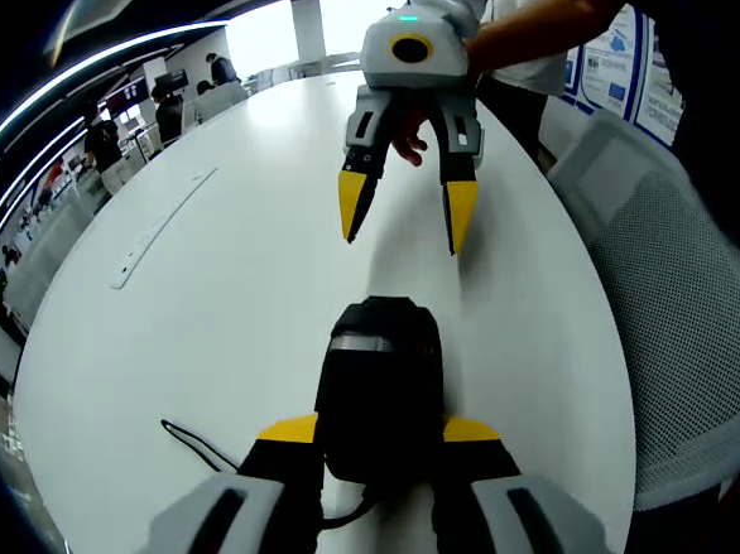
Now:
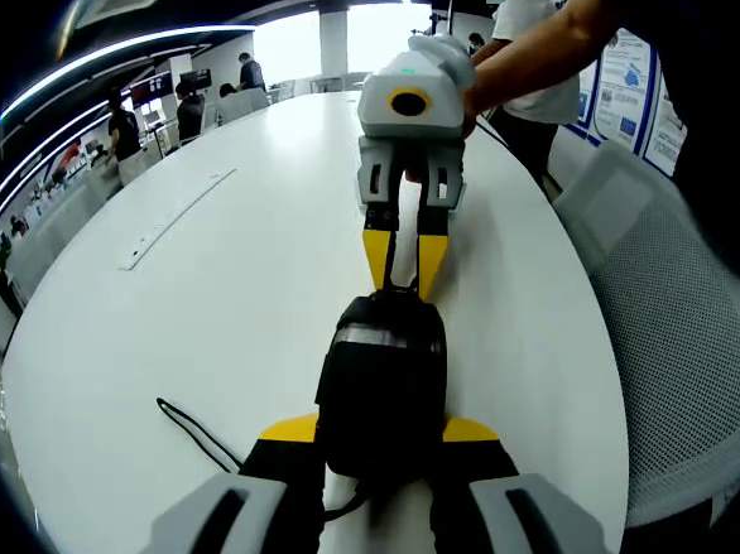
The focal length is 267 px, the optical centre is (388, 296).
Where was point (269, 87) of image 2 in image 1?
[247, 79]
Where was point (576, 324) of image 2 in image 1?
[578, 306]
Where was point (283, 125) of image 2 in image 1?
[264, 115]
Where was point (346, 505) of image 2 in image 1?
[353, 512]
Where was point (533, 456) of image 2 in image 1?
[538, 449]
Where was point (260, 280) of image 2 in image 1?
[249, 285]
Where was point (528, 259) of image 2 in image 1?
[525, 238]
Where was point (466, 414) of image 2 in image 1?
[467, 412]
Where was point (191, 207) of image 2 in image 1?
[176, 213]
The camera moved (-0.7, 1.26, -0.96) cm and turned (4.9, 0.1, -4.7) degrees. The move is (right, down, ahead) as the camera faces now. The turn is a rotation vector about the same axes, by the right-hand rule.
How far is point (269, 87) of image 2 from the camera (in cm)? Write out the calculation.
In image 1: (247, 79)
Lens distortion: too large to triangulate
Estimated depth ≈ 395.8 cm
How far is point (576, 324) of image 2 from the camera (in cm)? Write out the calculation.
In image 1: (578, 306)
Lens distortion: too large to triangulate
Estimated depth ≈ 20.0 cm
